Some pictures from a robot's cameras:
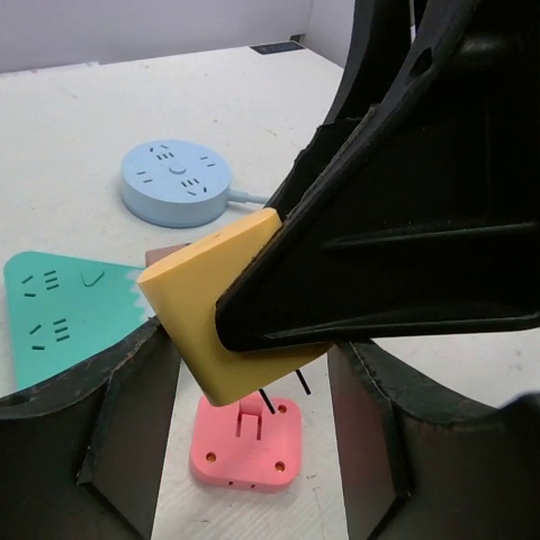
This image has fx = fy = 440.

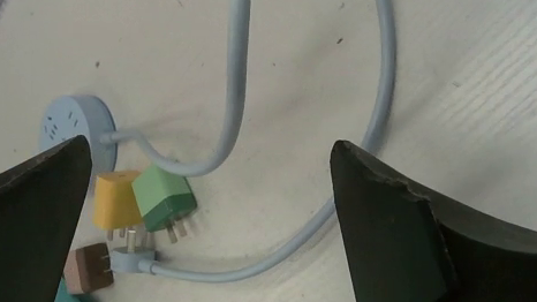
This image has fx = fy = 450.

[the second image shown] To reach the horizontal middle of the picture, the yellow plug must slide right.
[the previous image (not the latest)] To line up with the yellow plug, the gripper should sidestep left.
